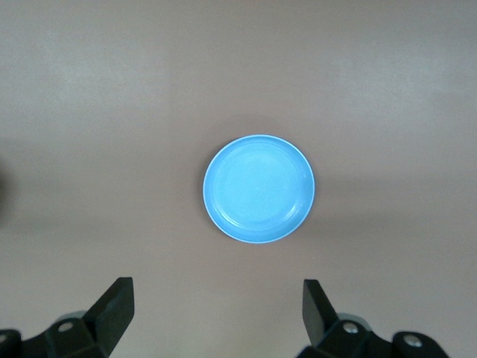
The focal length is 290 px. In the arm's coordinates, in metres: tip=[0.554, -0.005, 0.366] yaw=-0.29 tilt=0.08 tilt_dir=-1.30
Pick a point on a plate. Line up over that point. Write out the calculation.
Plate: at (258, 180)
Going straight down, the gripper lands at: (223, 176)
Gap right in the image ≈ 0.065 m
Gap up in the image ≈ -0.011 m
Image right, in the arm's axes = (cos(yaw), sin(yaw)) = (cos(-0.29), sin(-0.29)) = (0.958, -0.286)
Image up, in the arm's axes = (-sin(yaw), cos(yaw)) = (0.286, 0.958)
Move = gap right * image right + gap up * image up = 0.065 * (0.958, -0.286) + (-0.011) * (0.286, 0.958) = (0.059, -0.029) m
New position = tip + move = (0.554, -0.005) + (0.059, -0.029) = (0.613, -0.034) m
Length of the move = sqrt(0.059^2 + (-0.029)^2) = 0.066 m
Lined up before moving (within 0.02 m)? 0.066 >= 0.02, so no
